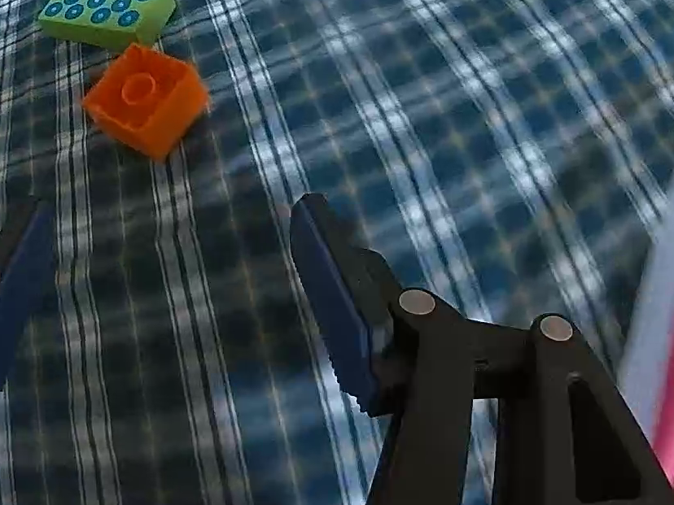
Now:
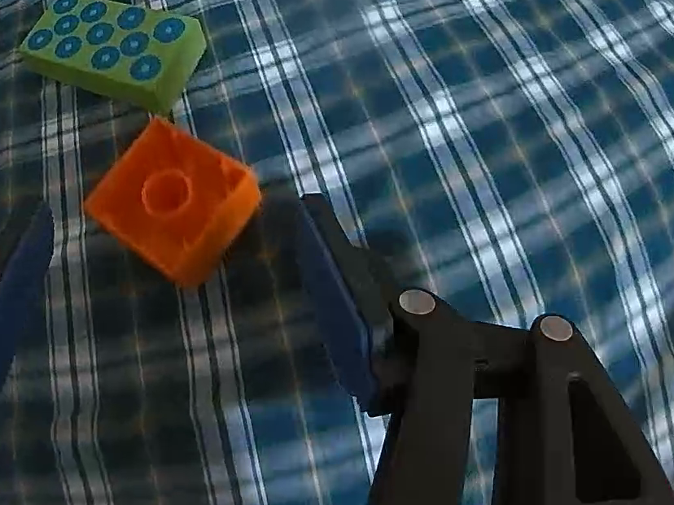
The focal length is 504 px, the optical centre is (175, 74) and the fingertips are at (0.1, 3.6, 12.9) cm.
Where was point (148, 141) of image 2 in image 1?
[127, 57]
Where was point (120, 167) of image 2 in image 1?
[108, 74]
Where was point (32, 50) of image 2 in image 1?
[47, 17]
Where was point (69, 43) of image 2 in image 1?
[75, 9]
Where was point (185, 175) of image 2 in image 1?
[151, 76]
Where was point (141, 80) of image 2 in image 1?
[125, 27]
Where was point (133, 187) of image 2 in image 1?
[116, 85]
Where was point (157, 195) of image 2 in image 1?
[132, 90]
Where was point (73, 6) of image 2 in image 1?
out of view
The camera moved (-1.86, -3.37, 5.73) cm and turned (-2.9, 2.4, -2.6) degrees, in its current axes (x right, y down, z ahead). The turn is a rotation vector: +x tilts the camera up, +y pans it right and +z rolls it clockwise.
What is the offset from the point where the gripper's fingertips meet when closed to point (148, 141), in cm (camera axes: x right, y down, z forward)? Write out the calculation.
In image 1: (127, 57)
Lens distortion: small
Corrected for the turn = (127, 57) rotated by (2.9, -2.4, 2.6) degrees = (107, 29)
Shift in y = 29 - 141 = -112 px
Pixels from centre = 29 - 74 = -45 px
Depth = (focal length × move down - pixels from centre × move ahead) / shift = (504 × (-3.37) - (-45) × 5.73) / (-112) = (-1698.48 - (-257.85)) / (-112) = -1440.63 / (-112) = 12.9 cm
Right of the camera = (x - centre x) × depth / focal length = (148 - 175) × 12.9 / 504 = -0.7 cm
Down from the camera = (y - centre y) × depth / focal length = (141 - 74) × 12.9 / 504 = 1.7 cm
From the fingertips = (right, down, depth) - fingertips = (-0.7, 1.7, 12.9) - (0.1, 3.6, 12.9) = (-0.8, -1.9, 0.0) cm
Between the fingers? no
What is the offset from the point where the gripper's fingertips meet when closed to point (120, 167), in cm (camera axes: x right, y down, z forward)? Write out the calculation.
In image 1: (108, 74)
Lens distortion: small
Corrected for the turn = (108, 74) rotated by (2.9, -2.4, 2.6) degrees = (87, 45)
Shift in y = 45 - 167 = -122 px
Pixels from centre = 45 - 74 = -29 px
Depth = (focal length × move down - pixels from centre × move ahead) / shift = (504 × (-3.37) - (-29) × 5.73) / (-122) = (-1698.48 - (-166.17)) / (-122) = -1532.31 / (-122) = 12.6 cm
Right of the camera = (x - centre x) × depth / focal length = (120 - 175) × 12.6 / 504 = -1.4 cm
Down from the camera = (y - centre y) × depth / focal length = (167 - 74) × 12.6 / 504 = 2.3 cm
From the fingertips = (right, down, depth) - fingertips = (-1.4, 2.3, 12.6) - (0.1, 3.6, 12.9) = (-1.5, -1.3, -0.3) cm
Between the fingers? maybe
